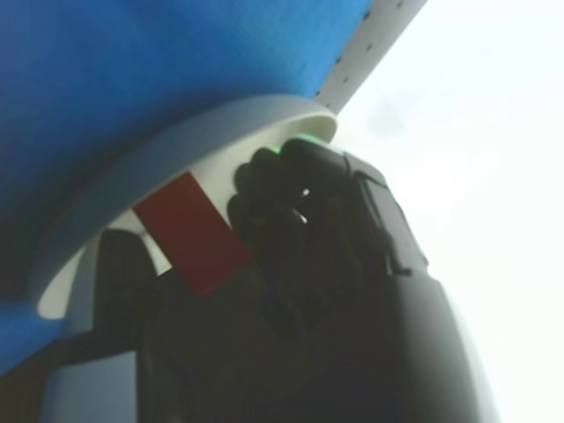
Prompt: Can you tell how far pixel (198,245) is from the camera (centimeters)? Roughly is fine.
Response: It's roughly 12 cm from the lens.

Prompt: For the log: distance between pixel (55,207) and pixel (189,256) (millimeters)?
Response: Estimated: 52 mm.

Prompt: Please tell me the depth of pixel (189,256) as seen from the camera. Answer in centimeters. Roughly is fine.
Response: Pixel (189,256) sits about 12 cm away.

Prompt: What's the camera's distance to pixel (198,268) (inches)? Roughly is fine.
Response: Close to 5 in.

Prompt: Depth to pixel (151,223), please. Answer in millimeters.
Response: 120 mm, roughly.

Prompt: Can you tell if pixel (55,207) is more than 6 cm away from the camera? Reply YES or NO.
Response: YES

